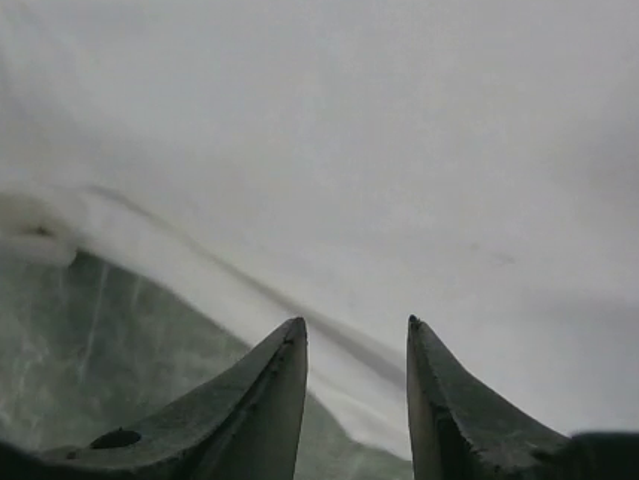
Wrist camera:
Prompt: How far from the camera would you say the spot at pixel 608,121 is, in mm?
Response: approximately 214 millimeters

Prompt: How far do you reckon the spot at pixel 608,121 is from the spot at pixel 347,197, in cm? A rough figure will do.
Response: approximately 12 centimeters

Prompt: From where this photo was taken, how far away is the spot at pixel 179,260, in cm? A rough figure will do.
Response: approximately 35 centimeters

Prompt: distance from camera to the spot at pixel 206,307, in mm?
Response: approximately 347 millimeters

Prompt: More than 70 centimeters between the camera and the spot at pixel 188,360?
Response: no

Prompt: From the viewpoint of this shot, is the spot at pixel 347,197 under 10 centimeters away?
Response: no

